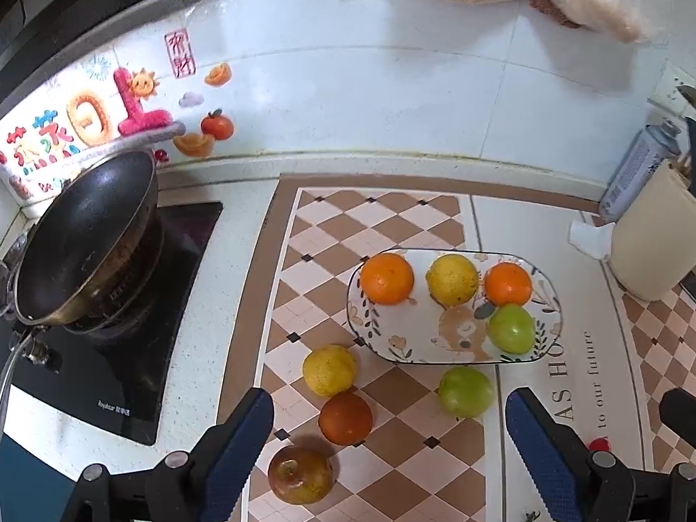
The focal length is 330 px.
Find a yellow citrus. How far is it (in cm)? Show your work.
Location: (329, 370)
Edges: (304, 381), (355, 359)
Size in pixels = √((355 − 304)² + (381 − 359)²) = 56 px
Real size ≈ 5.9 cm
Distance from the camera = focal length × real size / size in pixels = 330 × 5.9 / 56 = 34.8 cm
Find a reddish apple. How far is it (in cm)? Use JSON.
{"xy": [301, 473], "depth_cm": 27.0}
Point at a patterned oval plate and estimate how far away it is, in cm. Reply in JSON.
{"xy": [413, 343], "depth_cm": 39.3}
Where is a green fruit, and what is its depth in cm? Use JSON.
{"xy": [465, 391], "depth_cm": 32.3}
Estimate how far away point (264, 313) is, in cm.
41.1
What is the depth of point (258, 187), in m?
0.53
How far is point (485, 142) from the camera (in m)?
0.49
